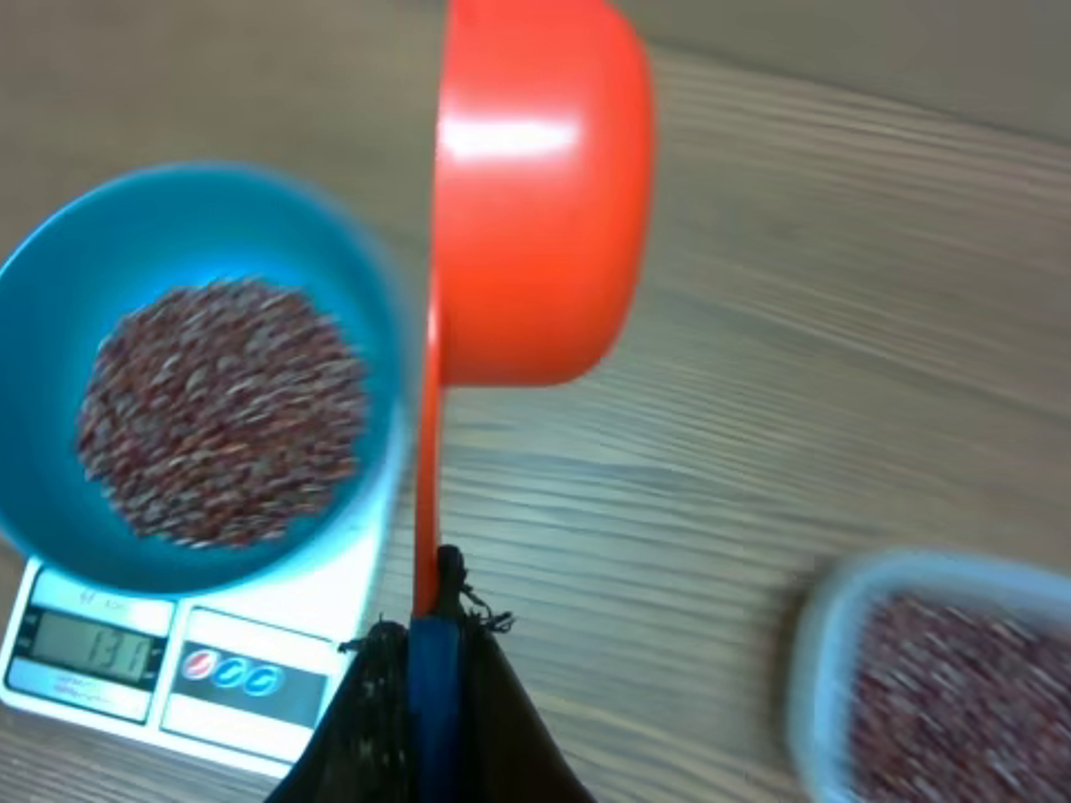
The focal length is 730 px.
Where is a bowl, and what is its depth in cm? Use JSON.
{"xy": [186, 224], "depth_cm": 30.8}
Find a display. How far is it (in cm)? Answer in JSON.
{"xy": [79, 643], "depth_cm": 32.0}
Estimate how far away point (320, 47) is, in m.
0.43
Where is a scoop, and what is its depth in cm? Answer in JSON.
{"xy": [543, 101], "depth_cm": 9.5}
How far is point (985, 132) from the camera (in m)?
0.41
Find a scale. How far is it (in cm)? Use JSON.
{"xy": [201, 676], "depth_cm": 31.6}
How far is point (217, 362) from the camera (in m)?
0.32
